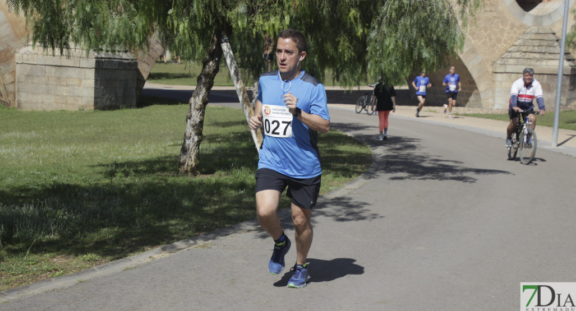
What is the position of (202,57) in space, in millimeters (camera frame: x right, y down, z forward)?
(-1631, -1867, 11309)

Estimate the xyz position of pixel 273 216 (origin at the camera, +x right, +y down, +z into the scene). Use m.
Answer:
(-0.11, 0.46, 4.42)

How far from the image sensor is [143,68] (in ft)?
79.1

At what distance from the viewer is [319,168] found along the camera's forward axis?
4.58 metres

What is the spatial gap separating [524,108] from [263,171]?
346 inches

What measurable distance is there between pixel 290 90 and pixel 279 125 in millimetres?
274

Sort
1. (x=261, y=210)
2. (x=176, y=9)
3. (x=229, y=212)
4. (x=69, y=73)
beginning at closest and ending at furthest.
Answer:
1. (x=261, y=210)
2. (x=229, y=212)
3. (x=176, y=9)
4. (x=69, y=73)

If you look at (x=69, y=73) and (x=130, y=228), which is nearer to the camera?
(x=130, y=228)

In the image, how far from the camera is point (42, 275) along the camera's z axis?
4874 mm

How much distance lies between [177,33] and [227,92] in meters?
26.6

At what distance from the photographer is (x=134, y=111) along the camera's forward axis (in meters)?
22.4

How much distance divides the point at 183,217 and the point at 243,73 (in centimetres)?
952

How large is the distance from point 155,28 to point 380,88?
6.08 m

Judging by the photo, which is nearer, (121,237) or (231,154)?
(121,237)

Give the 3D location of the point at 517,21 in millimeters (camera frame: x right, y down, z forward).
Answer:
(10063, -5880, 25793)

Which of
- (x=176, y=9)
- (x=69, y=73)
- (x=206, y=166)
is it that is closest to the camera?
(x=176, y=9)

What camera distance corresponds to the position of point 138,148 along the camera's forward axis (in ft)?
41.5

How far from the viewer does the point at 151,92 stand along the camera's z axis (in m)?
33.3

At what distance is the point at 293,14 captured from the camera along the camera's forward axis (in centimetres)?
845

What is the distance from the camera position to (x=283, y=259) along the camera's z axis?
4643 mm

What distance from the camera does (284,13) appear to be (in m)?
8.51

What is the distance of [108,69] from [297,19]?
48.2 ft
